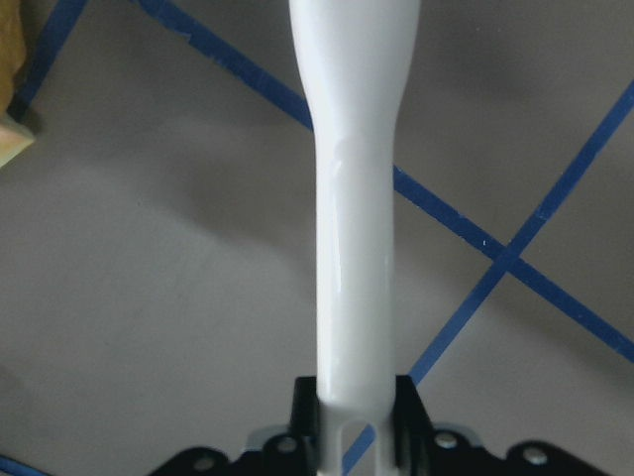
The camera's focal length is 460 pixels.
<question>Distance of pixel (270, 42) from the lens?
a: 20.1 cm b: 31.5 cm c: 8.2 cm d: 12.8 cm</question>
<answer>a</answer>
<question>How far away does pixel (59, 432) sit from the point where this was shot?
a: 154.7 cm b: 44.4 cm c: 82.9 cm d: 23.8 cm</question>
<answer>d</answer>
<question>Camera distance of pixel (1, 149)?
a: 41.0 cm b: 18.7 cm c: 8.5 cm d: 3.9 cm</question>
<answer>b</answer>
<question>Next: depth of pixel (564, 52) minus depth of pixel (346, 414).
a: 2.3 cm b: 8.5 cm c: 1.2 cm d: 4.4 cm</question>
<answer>b</answer>
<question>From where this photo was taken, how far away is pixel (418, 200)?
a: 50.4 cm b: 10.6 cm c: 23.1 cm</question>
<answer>c</answer>
